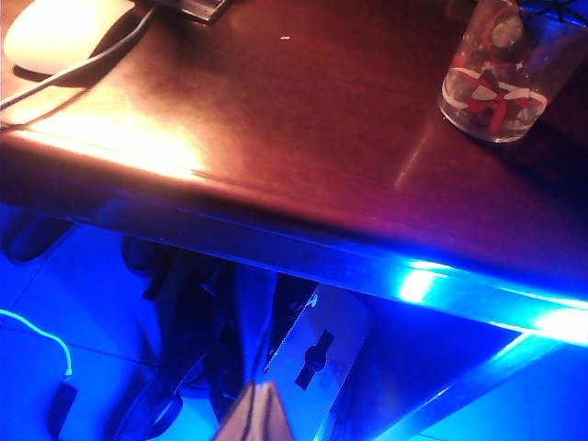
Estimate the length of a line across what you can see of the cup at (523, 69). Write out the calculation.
Physical size ≈ 7.1 cm
Edges: (461, 42), (561, 86)
Apparent size = √((561 - 461)² + (86 - 42)²) = 109 px
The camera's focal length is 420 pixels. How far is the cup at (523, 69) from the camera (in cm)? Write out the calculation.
Depth = focal length · physical size / apparent size = 420 · 7.1 / 109 = 27.4 cm
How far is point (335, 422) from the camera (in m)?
0.880
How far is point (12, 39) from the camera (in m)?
0.278
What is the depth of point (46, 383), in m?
0.861
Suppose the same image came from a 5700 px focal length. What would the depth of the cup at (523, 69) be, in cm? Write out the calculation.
Depth = focal length · physical size / apparent size = 5700 · 7.1 / 109 = 371.3 cm
